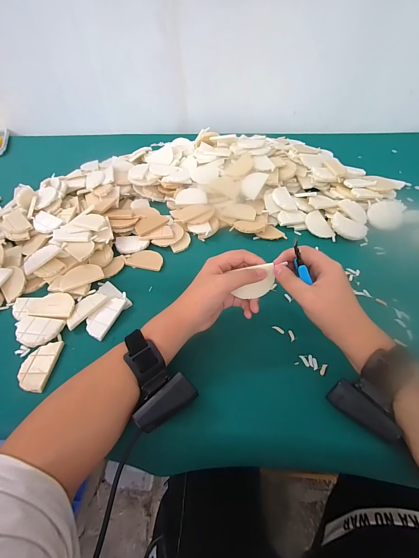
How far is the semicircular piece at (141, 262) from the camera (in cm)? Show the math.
Edges: (125, 256), (163, 263)
Physical size ≈ 7.1 cm
Apparent size = sqrt((163 - 125)^2 + (263 - 256)^2) = 39 px
Focal length ≈ 260 px
Depth = focal length * physical size / apparent size = 260 * 7.1 / 39 = 47.3 cm
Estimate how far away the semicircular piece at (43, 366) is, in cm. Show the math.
Edges: (56, 341), (32, 393)
Physical size ≈ 7.6 cm
Apparent size = sqrt((56 - 32)^2 + (393 - 341)^2) = 57 px
Depth = focal length * physical size / apparent size = 260 * 7.6 / 57 = 34.7 cm
